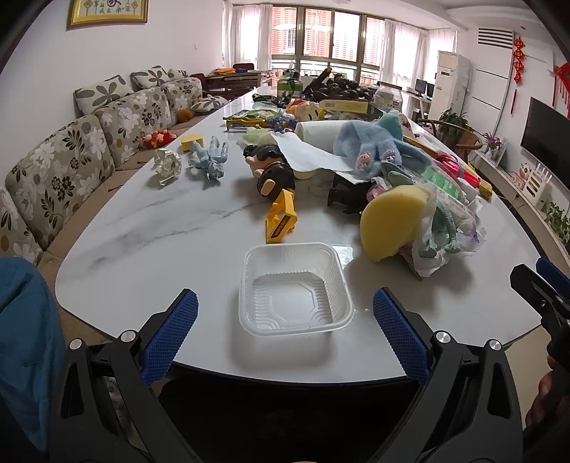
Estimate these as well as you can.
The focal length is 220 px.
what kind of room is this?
a living room
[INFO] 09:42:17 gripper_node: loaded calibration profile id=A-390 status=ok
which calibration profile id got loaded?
The loaded calibration profile id is A-390.
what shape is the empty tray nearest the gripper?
rectangular with rounded corners
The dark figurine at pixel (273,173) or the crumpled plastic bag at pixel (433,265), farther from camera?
I think the dark figurine.
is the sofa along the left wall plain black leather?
No, it has a floral pattern on a light background.
